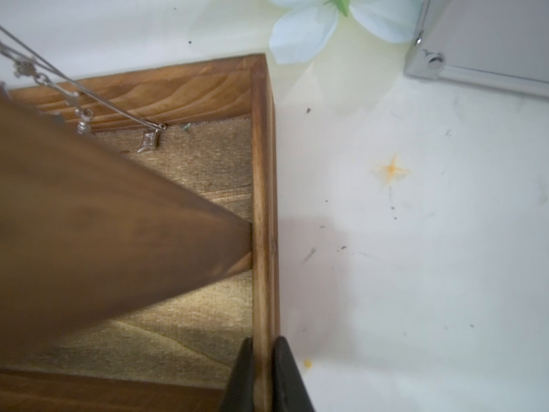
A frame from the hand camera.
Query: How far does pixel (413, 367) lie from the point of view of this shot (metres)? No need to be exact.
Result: 0.11 m
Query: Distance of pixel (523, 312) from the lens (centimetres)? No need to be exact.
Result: 11 cm
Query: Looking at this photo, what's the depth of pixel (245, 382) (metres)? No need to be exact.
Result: 0.07 m
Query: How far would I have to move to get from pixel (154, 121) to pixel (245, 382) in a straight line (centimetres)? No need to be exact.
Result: 13 cm
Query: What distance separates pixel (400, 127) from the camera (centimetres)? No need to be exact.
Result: 13 cm
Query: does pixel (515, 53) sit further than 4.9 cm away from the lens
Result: Yes
